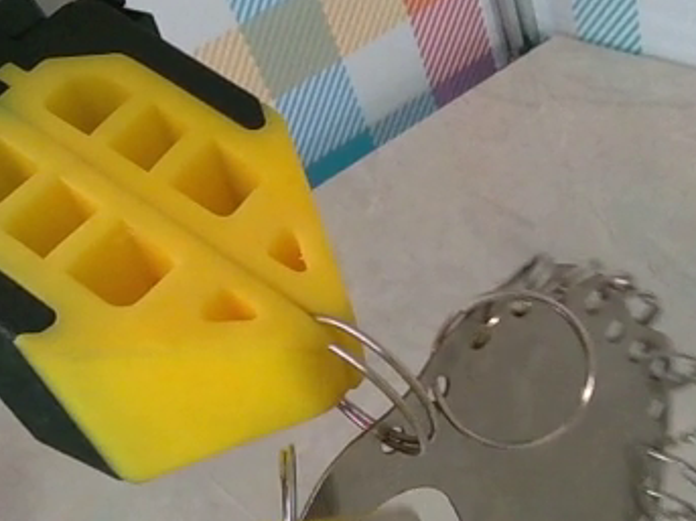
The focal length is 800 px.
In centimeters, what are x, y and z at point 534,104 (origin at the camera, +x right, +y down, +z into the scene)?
(17.6, -14.9, 78.0)

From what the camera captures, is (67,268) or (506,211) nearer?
(67,268)

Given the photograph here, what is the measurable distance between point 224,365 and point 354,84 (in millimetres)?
781

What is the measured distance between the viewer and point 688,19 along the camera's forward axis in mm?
714

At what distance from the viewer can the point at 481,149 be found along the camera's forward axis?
0.75m

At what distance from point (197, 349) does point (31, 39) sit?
64mm

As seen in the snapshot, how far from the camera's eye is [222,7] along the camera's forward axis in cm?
74.4

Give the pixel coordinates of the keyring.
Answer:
(678, 481)

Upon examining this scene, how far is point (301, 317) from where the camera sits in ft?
0.33

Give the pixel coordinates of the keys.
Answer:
(289, 487)

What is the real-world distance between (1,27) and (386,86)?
76.9cm

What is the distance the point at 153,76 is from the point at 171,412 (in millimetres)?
53

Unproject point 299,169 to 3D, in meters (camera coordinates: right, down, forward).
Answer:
(-0.007, -0.013, 0.116)

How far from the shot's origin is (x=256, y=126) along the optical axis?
0.12 m

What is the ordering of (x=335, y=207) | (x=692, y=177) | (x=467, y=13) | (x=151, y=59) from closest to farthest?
1. (x=151, y=59)
2. (x=692, y=177)
3. (x=335, y=207)
4. (x=467, y=13)

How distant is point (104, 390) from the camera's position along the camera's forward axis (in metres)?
0.10

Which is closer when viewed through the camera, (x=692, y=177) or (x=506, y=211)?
(x=692, y=177)

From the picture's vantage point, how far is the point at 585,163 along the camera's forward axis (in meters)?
0.69

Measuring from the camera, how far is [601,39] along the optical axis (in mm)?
825
